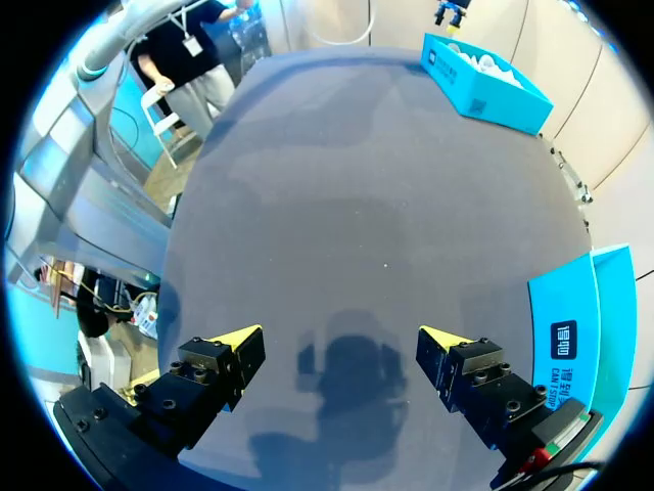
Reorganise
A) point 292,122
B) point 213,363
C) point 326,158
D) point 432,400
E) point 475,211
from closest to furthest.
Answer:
point 213,363
point 432,400
point 475,211
point 326,158
point 292,122

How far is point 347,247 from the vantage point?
0.296 metres

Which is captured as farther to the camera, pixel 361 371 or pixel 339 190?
pixel 339 190

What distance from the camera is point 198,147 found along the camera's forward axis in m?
1.549

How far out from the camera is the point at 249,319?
0.269m

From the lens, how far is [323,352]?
0.250m

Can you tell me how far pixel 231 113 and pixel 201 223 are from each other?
0.361 m

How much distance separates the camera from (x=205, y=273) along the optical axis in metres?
0.296

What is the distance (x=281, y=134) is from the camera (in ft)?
1.276

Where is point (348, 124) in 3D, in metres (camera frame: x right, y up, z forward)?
(0.016, 0.260, 0.385)

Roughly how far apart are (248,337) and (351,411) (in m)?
0.213

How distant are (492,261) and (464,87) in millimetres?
408

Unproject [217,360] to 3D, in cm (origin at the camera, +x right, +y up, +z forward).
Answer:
(-4.7, -4.1, 6.4)

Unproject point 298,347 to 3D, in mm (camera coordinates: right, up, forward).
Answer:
(-54, -122, 254)

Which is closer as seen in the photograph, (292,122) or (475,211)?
(475,211)

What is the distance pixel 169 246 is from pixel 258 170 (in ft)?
0.756

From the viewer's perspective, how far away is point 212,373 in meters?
0.062

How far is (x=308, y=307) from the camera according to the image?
0.889 ft

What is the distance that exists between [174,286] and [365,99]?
56.4cm

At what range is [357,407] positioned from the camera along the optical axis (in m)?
0.222

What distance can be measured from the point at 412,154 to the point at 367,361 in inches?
13.50

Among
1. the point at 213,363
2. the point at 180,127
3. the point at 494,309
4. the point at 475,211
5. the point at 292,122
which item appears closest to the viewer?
the point at 213,363

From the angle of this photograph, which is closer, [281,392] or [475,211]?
[281,392]
